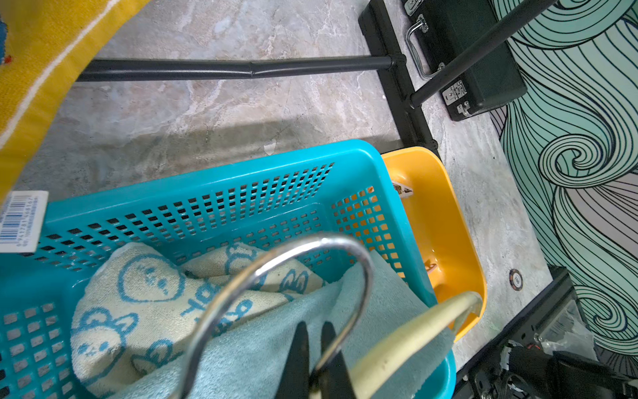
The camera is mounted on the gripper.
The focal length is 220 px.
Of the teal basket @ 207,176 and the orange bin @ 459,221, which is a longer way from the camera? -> I think the orange bin.
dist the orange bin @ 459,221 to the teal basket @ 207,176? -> About 35 centimeters, straight-line.
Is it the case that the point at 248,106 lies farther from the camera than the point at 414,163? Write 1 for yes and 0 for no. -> 0
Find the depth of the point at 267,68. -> Close to 30 centimeters.
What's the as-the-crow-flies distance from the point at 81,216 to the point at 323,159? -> About 18 centimeters apart.
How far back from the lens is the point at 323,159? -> That's 22 centimeters.
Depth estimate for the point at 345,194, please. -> Looks like 28 centimeters.
